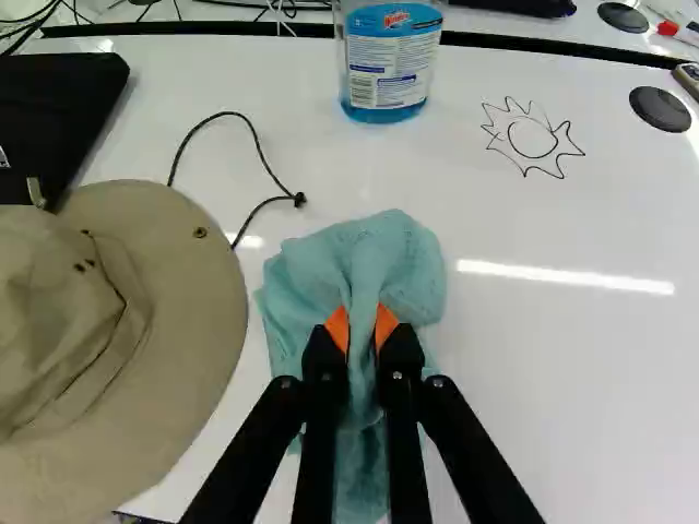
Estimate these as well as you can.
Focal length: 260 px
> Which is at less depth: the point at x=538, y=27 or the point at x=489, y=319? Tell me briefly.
It looks like the point at x=489, y=319 is nearer.
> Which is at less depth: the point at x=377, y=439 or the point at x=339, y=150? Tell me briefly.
It looks like the point at x=377, y=439 is nearer.
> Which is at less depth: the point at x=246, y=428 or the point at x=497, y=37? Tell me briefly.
It looks like the point at x=246, y=428 is nearer.
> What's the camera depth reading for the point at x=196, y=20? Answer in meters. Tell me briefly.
Maybe 0.407 m.
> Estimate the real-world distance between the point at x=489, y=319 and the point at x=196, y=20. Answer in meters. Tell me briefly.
approx 0.615 m
